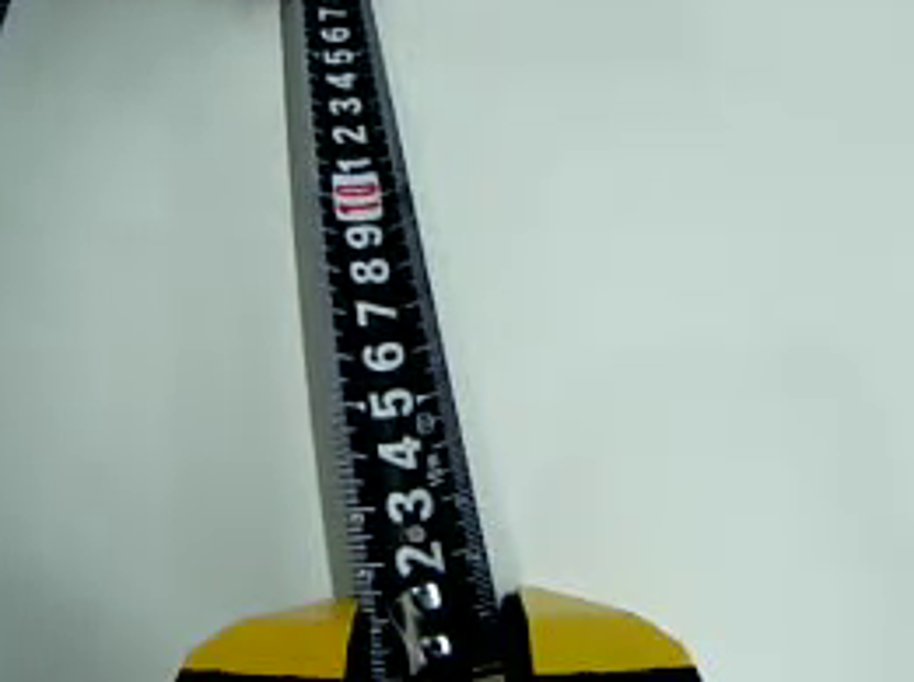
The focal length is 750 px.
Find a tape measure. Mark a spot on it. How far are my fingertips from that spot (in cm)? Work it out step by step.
Where the fingertips would meet: pixel (440, 594), depth ≈ 12.5 cm
Tape measure: pixel (393, 452), depth ≈ 13.4 cm
Ahead = object depth - fingertip depth = 13.4 - 12.5 = 0.9 cm
Right of the fingertips ≈ -0.8 cm
Down from the fingertips ≈ -2.5 cm
Total distance = sqrt(ahead^2 + right^2 + down^2) = sqrt(0.9^2 + (-0.8)^2 + (-2.5)^2) = 2.8 cm
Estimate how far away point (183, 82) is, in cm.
20.6
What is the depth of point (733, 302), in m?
0.16
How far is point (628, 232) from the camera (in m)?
0.17
